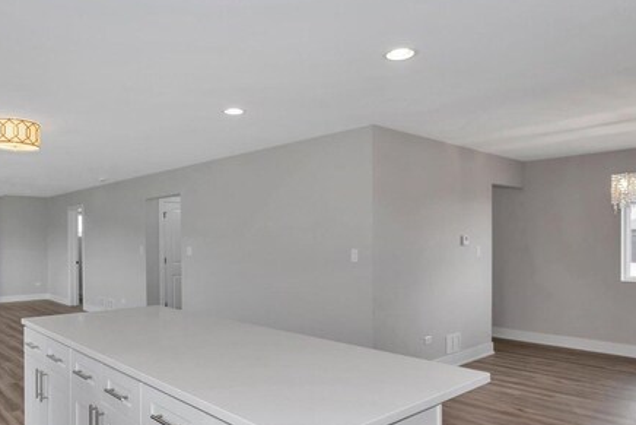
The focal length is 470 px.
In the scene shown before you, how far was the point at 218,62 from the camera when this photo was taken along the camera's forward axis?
2786 millimetres

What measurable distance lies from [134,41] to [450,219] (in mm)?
3875

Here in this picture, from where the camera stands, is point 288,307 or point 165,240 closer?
point 288,307

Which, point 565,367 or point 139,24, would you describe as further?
point 565,367

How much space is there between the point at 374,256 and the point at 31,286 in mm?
9487

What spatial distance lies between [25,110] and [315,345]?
298 centimetres

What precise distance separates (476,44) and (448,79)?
0.55m

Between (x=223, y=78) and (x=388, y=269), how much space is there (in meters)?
2.36

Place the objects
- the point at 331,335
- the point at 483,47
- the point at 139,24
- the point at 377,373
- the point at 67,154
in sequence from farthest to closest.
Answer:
the point at 67,154
the point at 331,335
the point at 483,47
the point at 139,24
the point at 377,373

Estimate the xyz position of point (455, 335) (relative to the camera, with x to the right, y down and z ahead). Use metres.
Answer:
(1.49, 1.35, 5.34)

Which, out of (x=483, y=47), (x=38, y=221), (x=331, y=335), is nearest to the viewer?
(x=483, y=47)

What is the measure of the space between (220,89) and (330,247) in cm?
197

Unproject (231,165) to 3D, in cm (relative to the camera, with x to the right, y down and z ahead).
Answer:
(-107, -56, 576)

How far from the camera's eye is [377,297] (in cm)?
434

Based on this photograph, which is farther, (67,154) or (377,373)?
(67,154)

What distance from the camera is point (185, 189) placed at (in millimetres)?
6439

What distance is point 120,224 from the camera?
7964mm

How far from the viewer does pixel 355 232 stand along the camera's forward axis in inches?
175

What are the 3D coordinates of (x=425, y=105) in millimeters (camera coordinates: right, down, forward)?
(820, -822, 3901)

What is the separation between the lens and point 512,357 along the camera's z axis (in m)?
5.79

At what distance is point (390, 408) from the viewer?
1418mm

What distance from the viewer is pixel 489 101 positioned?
3.86 metres

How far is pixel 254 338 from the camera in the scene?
7.88ft
